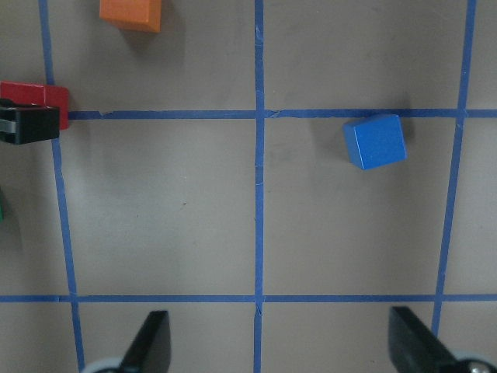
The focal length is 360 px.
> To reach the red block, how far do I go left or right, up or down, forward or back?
Left 232mm; up 131mm; forward 229mm
